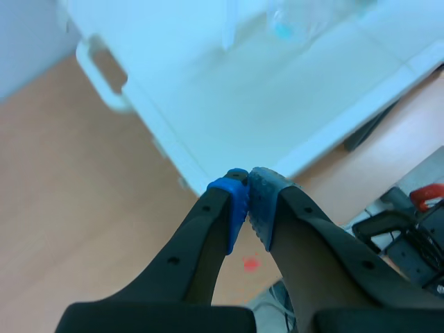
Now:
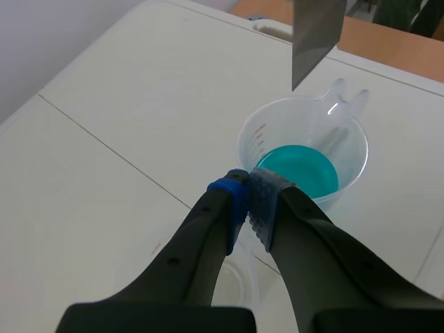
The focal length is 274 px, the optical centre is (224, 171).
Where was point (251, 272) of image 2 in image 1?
[314, 20]
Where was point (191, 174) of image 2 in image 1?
out of view
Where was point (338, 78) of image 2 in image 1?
out of view
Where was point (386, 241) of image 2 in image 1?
[422, 16]
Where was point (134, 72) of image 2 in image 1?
out of view
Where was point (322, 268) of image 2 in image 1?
on the gripper
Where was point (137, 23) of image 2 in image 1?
out of view
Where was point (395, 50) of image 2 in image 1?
out of view
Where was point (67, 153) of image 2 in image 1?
out of view
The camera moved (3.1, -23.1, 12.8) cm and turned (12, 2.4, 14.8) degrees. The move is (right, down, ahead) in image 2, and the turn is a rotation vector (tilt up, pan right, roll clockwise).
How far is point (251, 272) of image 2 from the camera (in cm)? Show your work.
Match in image 1: (314, 20)
Lens distortion: small
Corrected for the turn = (314, 20) rotated by (-12, -2.4, -14.8) degrees = (264, 74)
Disparity in y = 74 - 272 = -198 px
Pixels from centre = 74 - 171 = -97 px
Depth = (focal length * move down - pixels from centre * move ahead) / disparity = (274 * (-23.1) - (-97) * 12.8) / (-198) = (-6329.4 - (-1241.6)) / (-198) = -5087.8 / (-198) = 25.7 cm
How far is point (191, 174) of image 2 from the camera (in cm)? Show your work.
Match in image 1: out of view, so can't triangulate
Depth: about 31.1 cm
